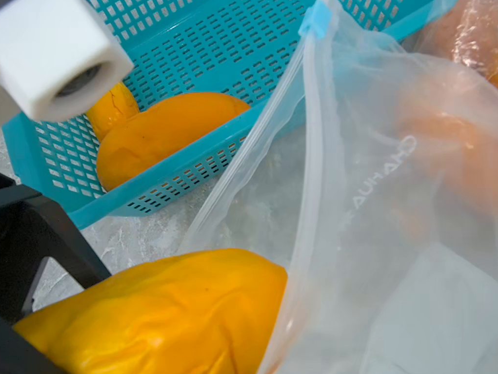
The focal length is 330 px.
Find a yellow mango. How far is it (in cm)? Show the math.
Location: (181, 118)
Edges: (97, 168), (223, 94)
Apparent size = √((223 - 97)² + (168 - 94)²) = 146 px
Physical size ≈ 13.0 cm
Distance = focal length · physical size / apparent size = 330 · 13.0 / 146 = 29.4 cm
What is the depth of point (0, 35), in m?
0.08
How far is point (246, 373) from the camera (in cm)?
10.5
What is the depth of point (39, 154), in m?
0.26
